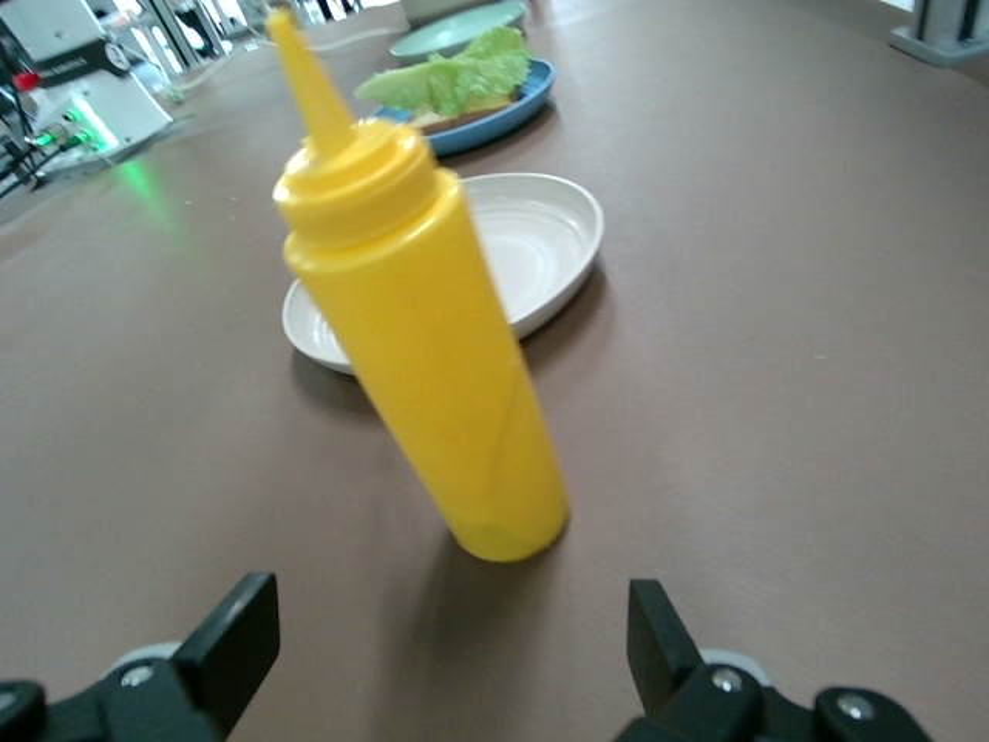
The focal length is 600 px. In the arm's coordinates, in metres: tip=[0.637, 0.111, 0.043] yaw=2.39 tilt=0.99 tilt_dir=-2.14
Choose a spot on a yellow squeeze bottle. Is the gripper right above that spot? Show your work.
Yellow squeeze bottle: pixel (382, 248)
Spot straight below the gripper: (504, 659)
Error right in the picture: about 0.010 m (measured parallel to the ground, though from here the point appears left of the landing spot)
Error up in the picture: about 0.034 m
Picture right, in the arm's axes = (cos(yaw), sin(yaw)) = (cos(2.39), sin(2.39)) = (-0.731, 0.683)
Picture up, in the arm's axes = (-sin(yaw), cos(yaw)) = (-0.683, -0.731)
Move = error right * picture right + error up * picture up = 0.010 * (-0.731, 0.683) + 0.034 * (-0.683, -0.731) = (-0.031, -0.018) m
Target = tip + move = (0.637, 0.111) + (-0.031, -0.018) = (0.606, 0.093) m
Distance to move = sqrt((-0.031)^2 + (-0.018)^2) = 0.036 m
Lined up (within 0.02 m)? 0.036 >= 0.02, so no
